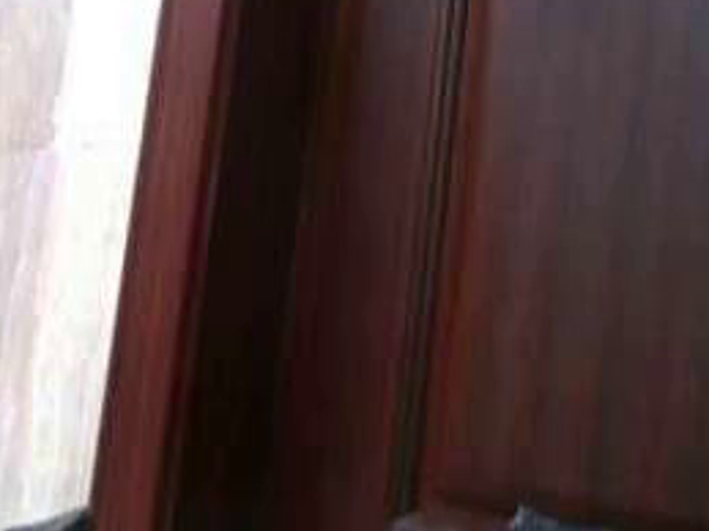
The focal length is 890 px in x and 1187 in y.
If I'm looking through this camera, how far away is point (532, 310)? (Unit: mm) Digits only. 600
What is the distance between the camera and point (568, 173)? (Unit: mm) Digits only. 603
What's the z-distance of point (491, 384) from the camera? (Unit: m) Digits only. 0.608
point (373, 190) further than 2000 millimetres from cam No.
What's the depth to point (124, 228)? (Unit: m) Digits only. 0.748
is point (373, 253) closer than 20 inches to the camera No.
